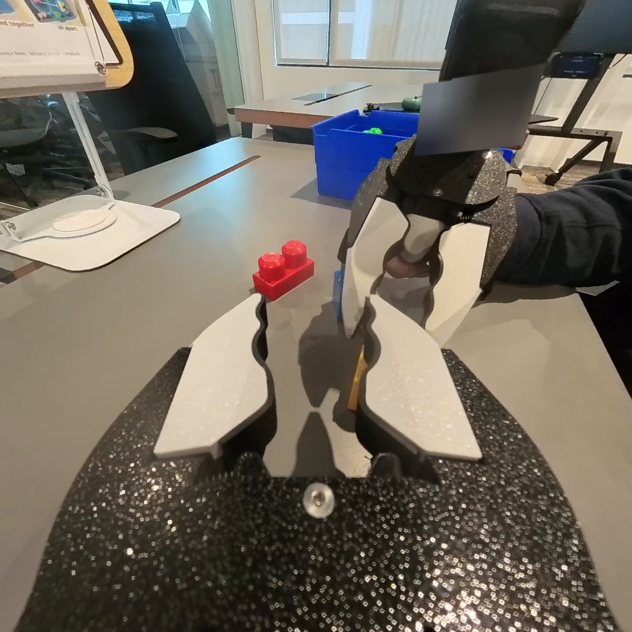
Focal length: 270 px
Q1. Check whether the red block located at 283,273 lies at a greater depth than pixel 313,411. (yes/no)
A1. Yes

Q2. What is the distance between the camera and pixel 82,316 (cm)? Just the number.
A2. 25

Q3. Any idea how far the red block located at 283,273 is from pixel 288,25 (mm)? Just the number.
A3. 4516

